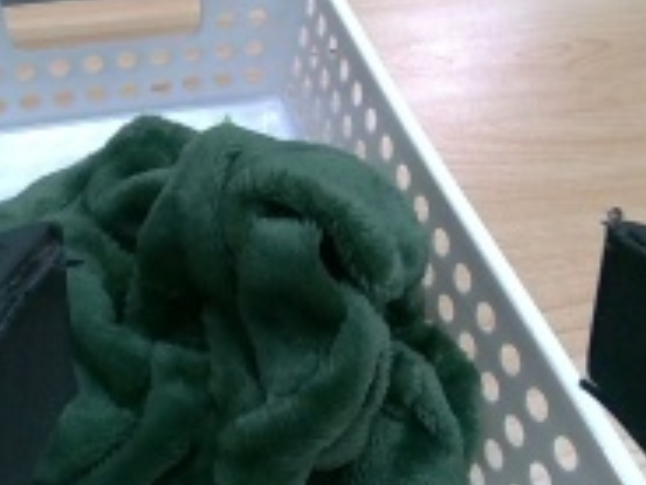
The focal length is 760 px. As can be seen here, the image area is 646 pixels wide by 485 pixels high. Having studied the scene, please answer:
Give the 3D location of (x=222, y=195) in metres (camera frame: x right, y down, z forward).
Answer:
(-0.026, -0.012, 0.191)

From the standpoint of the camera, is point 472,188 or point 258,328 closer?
point 258,328

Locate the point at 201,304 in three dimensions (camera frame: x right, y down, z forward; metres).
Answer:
(-0.033, 0.017, 0.205)

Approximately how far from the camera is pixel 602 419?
190mm

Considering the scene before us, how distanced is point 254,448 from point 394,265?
0.184 ft

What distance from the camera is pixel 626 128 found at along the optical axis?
1.273 ft

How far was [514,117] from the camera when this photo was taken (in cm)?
38.0

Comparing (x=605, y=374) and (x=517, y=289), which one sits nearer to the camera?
(x=605, y=374)

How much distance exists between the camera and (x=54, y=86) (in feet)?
1.018

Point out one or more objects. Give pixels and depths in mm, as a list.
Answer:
- green plush cloth (247, 332): 194 mm

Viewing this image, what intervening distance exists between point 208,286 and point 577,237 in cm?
19.7

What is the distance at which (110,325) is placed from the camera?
0.213m

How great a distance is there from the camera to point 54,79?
30.8 cm

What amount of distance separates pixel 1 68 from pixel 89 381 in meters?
0.151

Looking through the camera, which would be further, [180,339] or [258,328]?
[180,339]

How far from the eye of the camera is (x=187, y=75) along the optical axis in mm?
330

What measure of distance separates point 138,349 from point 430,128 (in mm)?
204

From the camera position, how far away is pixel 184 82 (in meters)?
0.332
